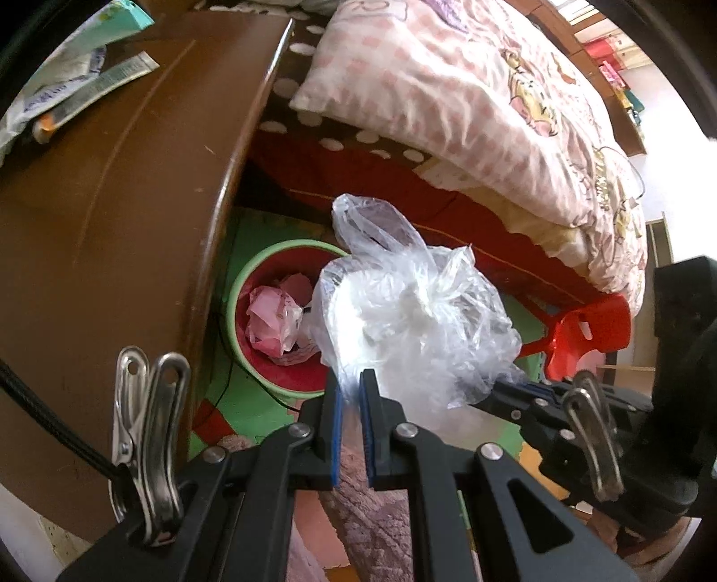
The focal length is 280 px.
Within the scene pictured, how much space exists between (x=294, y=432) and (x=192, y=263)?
9.3 centimetres

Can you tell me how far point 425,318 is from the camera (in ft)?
0.45

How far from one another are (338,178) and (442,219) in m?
0.23

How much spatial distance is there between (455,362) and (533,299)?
106.2 cm

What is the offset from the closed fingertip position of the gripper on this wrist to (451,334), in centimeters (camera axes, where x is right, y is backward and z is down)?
(5.3, -0.9, -1.9)

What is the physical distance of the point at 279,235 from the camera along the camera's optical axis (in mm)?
616

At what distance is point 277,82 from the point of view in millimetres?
221

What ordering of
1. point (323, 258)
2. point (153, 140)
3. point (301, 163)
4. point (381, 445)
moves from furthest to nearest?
point (323, 258), point (301, 163), point (153, 140), point (381, 445)

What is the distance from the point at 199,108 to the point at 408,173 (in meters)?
0.33

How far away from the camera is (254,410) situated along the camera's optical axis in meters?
0.61

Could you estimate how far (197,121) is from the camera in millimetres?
116

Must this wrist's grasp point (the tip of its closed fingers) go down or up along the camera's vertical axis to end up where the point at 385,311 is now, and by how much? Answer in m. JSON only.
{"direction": "up", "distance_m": 0.032}

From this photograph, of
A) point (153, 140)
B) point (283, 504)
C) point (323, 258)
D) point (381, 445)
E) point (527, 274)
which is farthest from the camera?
point (527, 274)

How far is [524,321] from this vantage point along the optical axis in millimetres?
965

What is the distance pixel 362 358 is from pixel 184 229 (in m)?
0.11

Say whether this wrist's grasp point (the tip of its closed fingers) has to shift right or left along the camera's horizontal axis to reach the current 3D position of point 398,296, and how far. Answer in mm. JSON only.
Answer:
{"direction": "right", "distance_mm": 24}

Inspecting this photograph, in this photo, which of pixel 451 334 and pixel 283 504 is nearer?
pixel 283 504

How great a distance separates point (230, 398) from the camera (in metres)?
0.59

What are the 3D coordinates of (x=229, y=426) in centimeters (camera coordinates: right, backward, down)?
(-29.9, -58.2, 29.8)

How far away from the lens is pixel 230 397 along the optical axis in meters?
0.60

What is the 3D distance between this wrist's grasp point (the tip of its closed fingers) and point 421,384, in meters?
0.04

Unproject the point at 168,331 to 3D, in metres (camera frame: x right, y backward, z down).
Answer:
(-0.088, -0.111, 0.013)

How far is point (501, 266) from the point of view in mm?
705

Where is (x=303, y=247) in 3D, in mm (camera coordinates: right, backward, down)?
(-71, -397, -86)

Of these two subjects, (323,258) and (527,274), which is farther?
(527,274)

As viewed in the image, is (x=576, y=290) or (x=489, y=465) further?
(x=576, y=290)

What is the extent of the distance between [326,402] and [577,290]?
42.65 inches
